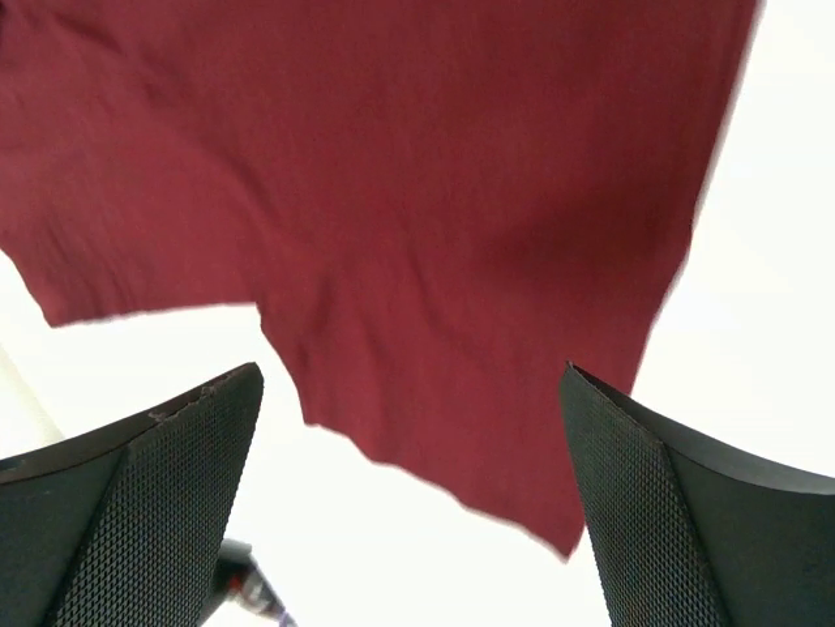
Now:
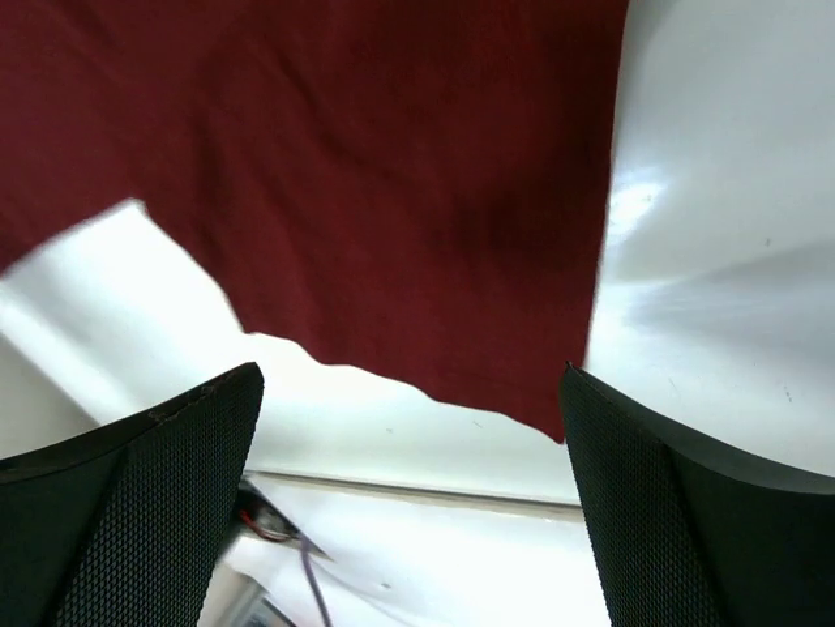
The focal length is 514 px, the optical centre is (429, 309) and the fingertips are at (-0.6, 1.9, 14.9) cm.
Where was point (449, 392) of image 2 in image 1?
[478, 499]
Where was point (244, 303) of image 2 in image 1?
[314, 402]
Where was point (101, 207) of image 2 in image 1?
[206, 301]
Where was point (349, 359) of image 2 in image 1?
[396, 460]
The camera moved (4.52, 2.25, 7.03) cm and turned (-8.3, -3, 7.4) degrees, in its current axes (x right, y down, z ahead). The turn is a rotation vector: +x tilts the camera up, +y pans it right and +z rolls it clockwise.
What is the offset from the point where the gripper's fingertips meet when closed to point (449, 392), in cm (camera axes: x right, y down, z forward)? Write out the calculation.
Same point in image 1: (478, 499)
Lens distortion: small
Corrected for the turn = (478, 499) rotated by (8.3, 3, -7.4) degrees = (521, 410)
Shift in x = 521 - 449 = 72 px
Pixels from centre = 521 - 429 = 92 px
Depth = (focal length × move right - pixels from centre × move ahead) / shift = (514 × 4.52 - 92 × 7.03) / 72 = (2323.28 - 646.76) / 72 = 1676.52 / 72 = 23.3 cm
Right of the camera = (x - centre x) × depth / focal length = (449 - 429) × 23.3 / 514 = 0.9 cm
Down from the camera = (y - centre y) × depth / focal length = (392 - 309) × 23.3 / 514 = 3.8 cm
From the fingertips = (right, down, depth) - fingertips = (0.9, 3.8, 23.3) - (-0.6, 1.9, 14.9) = (1.5, 1.9, 8.4) cm
Between the fingers? no
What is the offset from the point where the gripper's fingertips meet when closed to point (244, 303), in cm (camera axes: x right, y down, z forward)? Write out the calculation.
Same point in image 1: (314, 402)
Lens distortion: small
Corrected for the turn = (314, 402) rotated by (8.3, 3, -7.4) degrees = (351, 338)
Shift in x = 351 - 244 = 107 px
Pixels from centre = 351 - 429 = -78 px
Depth = (focal length × move right - pixels from centre × move ahead) / shift = (514 × 4.52 - (-78) × 7.03) / 107 = (2323.28 - (-548.34)) / 107 = 2871.62 / 107 = 26.8 cm
Right of the camera = (x - centre x) × depth / focal length = (244 - 429) × 26.8 / 514 = -9.6 cm
Down from the camera = (y - centre y) × depth / focal length = (303 - 309) × 26.8 / 514 = -0.3 cm
From the fingertips = (right, down, depth) - fingertips = (-9.6, -0.3, 26.8) - (-0.6, 1.9, 14.9) = (-9.0, -2.2, 11.9) cm
Between the fingers? no
